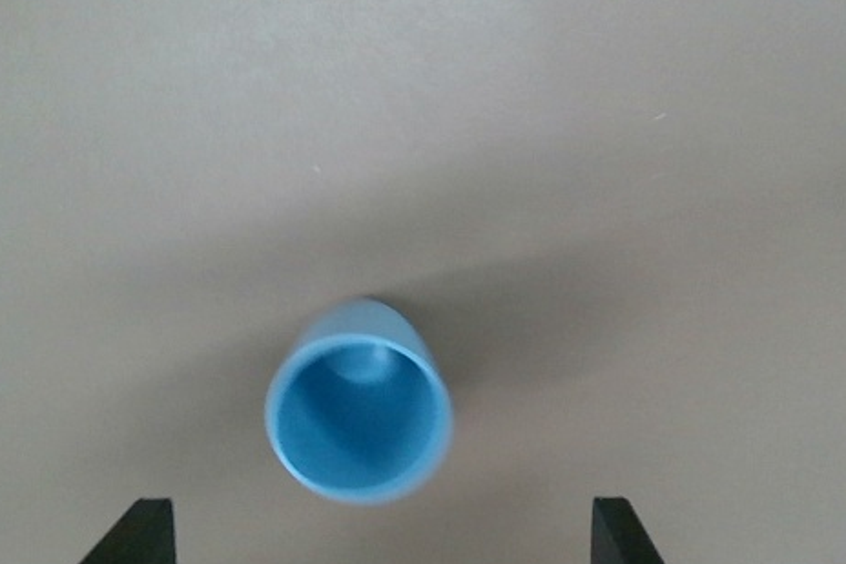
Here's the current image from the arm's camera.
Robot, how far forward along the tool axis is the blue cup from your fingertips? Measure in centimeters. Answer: 23.4
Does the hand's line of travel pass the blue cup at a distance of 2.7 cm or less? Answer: No.
